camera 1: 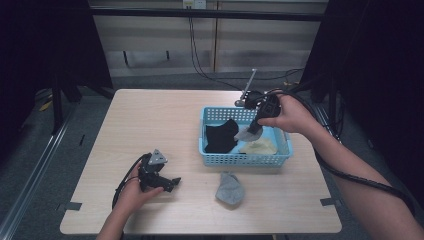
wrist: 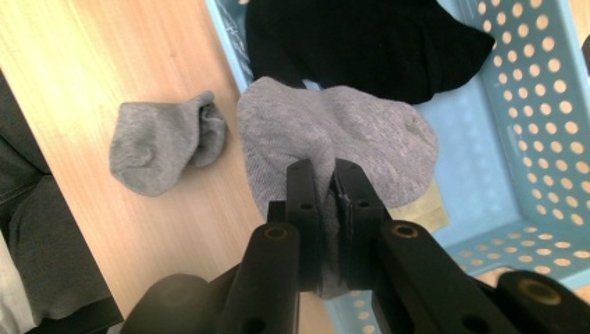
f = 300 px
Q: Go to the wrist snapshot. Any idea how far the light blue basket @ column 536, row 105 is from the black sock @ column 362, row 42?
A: Around 144 millimeters.
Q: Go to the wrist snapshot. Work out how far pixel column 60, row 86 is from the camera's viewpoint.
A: About 275 millimeters.
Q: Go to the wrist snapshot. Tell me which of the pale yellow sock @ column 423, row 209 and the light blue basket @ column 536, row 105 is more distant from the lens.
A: That's the pale yellow sock.
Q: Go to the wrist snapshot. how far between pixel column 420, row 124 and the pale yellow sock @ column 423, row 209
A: Close to 148 millimeters.
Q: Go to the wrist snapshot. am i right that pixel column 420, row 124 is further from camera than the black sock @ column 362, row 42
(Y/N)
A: N
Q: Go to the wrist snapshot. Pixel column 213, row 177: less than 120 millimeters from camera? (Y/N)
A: N
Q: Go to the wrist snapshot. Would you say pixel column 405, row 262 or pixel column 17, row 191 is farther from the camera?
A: The more distant is pixel column 17, row 191.
